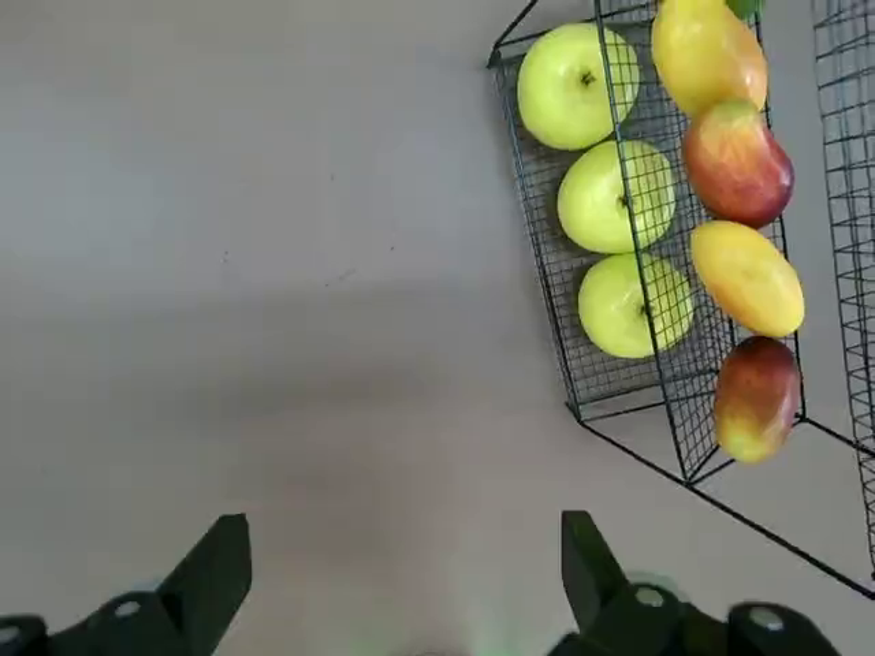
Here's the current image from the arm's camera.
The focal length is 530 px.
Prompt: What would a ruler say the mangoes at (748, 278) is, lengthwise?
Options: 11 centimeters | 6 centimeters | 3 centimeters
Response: 11 centimeters

